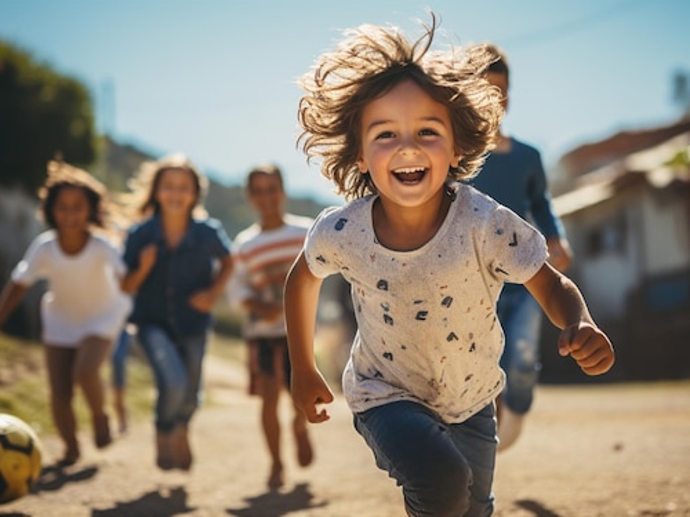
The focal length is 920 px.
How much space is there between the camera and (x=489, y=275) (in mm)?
3059

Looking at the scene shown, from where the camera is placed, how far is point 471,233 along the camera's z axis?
2997 mm

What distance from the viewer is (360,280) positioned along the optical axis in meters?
3.12

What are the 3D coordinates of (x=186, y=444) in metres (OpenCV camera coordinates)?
(-1.05, 1.23, 6.07)

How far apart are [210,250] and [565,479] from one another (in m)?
2.81

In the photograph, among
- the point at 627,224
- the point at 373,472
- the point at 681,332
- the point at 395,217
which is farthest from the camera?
the point at 627,224

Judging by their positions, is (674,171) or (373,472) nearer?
(373,472)

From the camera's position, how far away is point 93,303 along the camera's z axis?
22.4 ft

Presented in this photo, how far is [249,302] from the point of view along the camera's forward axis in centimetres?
636

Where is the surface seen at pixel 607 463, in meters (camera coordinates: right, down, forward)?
(1.74, 1.36, 6.07)

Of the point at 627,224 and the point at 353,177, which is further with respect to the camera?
the point at 627,224

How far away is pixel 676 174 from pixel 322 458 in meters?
15.1

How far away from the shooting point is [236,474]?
20.9 ft

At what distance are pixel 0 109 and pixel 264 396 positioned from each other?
17.7m

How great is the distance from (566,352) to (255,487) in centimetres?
368

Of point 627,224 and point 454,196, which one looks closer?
point 454,196

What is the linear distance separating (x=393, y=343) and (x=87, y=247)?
14.1 feet

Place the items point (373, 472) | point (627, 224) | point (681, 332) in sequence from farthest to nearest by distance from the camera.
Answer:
point (627, 224), point (681, 332), point (373, 472)

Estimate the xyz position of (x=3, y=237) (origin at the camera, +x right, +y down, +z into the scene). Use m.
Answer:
(-7.07, -0.43, 18.97)

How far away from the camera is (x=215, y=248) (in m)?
6.43

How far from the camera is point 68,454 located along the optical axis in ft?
21.5

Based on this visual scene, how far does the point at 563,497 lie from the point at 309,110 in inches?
102

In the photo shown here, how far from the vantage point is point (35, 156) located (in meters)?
21.9
